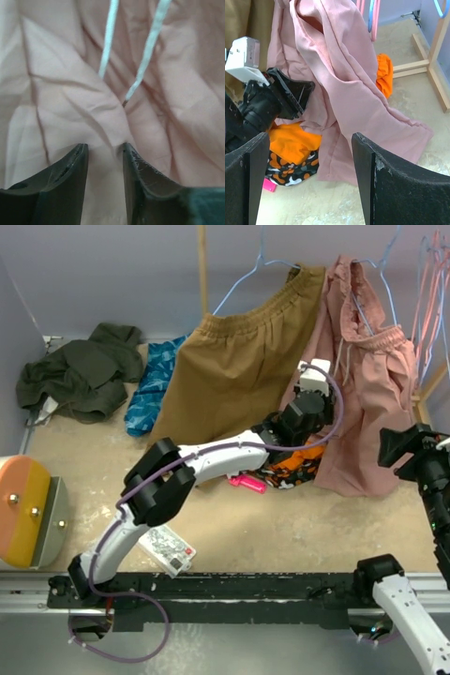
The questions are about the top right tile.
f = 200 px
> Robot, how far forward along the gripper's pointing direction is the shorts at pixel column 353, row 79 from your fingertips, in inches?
Approx. 2.9 in
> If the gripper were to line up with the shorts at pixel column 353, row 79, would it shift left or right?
Right
